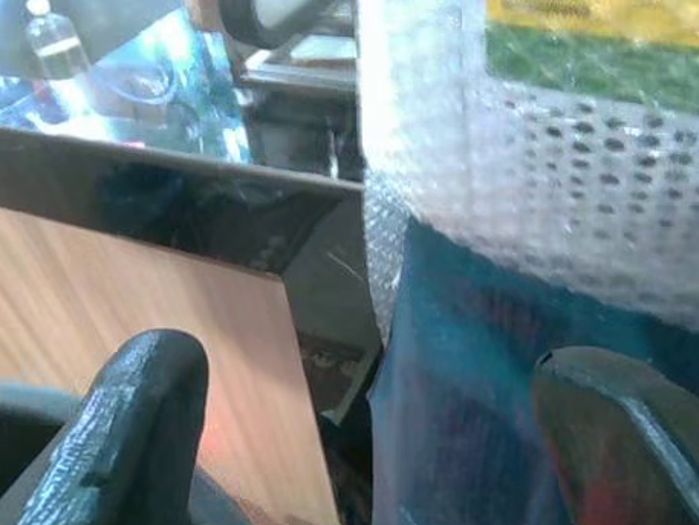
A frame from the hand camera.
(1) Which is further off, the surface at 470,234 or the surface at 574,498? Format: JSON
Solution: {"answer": "surface at 470,234"}
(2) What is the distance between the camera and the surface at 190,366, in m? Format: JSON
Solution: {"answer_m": 0.088}
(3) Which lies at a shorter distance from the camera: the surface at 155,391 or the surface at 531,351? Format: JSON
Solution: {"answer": "surface at 155,391"}
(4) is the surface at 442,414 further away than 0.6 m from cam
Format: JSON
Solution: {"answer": false}
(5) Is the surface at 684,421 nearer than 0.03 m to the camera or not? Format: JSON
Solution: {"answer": false}
